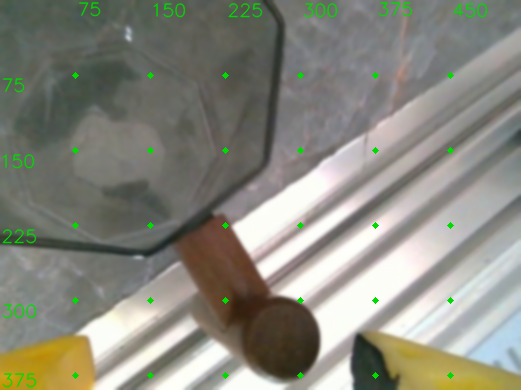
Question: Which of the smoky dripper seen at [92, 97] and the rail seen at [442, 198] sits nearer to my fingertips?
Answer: The smoky dripper.

